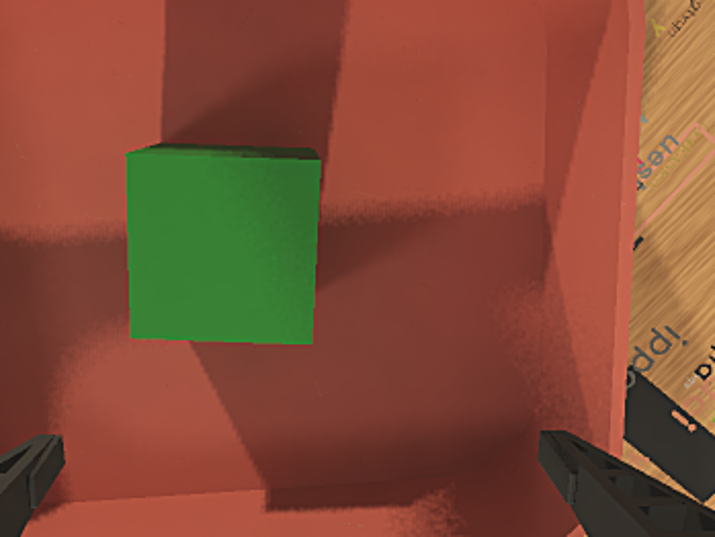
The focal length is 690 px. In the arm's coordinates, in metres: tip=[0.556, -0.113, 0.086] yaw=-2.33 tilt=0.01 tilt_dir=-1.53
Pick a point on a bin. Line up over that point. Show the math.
Bin: pixel (212, 29)
Where the gripper would land: (296, 316)
Error right in the picture ~ -0.027 m
Error up in the picture ~ 0.088 m
Picture right, in the arm's axes = (cos(yaw), sin(yaw)) = (cos(-2.33), sin(-2.33)) = (-0.688, -0.725)
Picture up, in the arm's axes = (-sin(yaw), cos(yaw)) = (0.725, -0.688)
Move = error right * picture right + error up * picture up = -0.027 * (-0.688, -0.725) + 0.088 * (0.725, -0.688) = (0.082, -0.041) m
Goal = tip + move = (0.556, -0.113) + (0.082, -0.041) = (0.638, -0.154) m
Length of the move = sqrt(0.082**2 + (-0.041)**2) = 0.092 m
Lined up before moving (within 0.02 m)? 0.092 >= 0.02, so no
